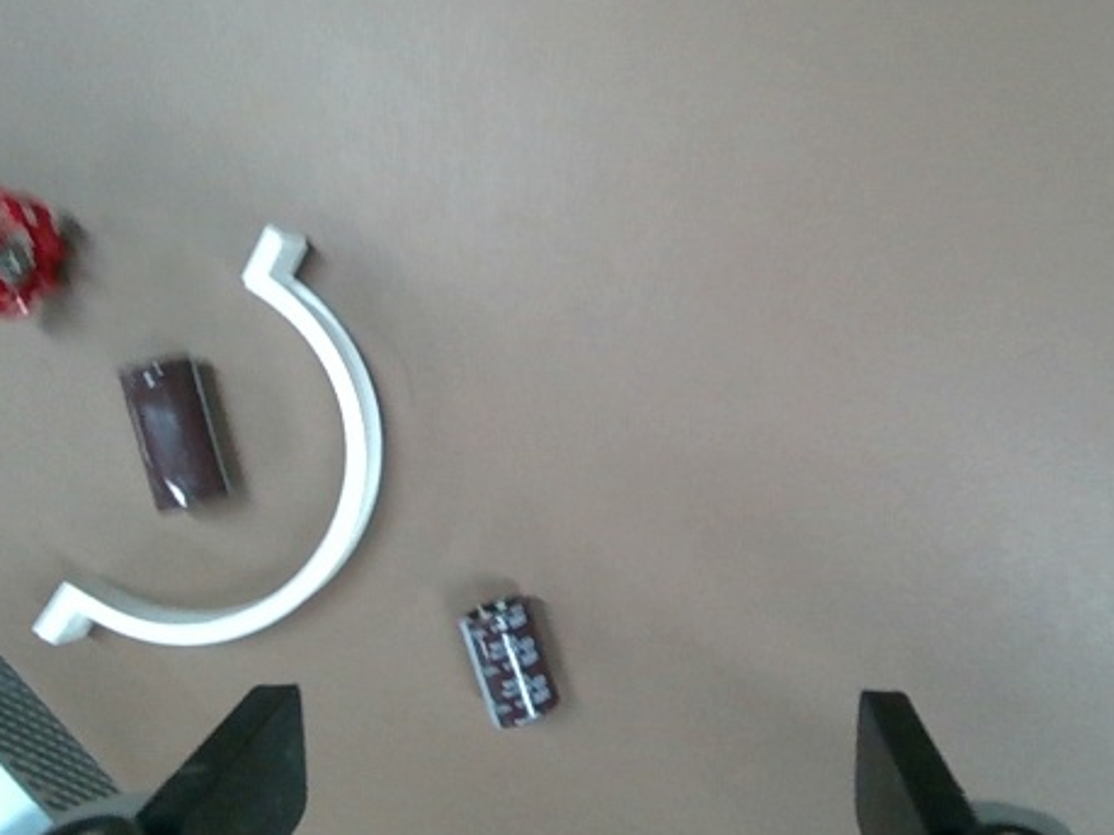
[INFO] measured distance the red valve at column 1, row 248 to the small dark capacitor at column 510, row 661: 25.9 centimeters
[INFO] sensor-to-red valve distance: 36.7 centimeters
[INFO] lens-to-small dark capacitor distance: 37.8 centimeters
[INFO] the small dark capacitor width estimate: 2.8 centimeters
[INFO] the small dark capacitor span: 5.1 centimeters
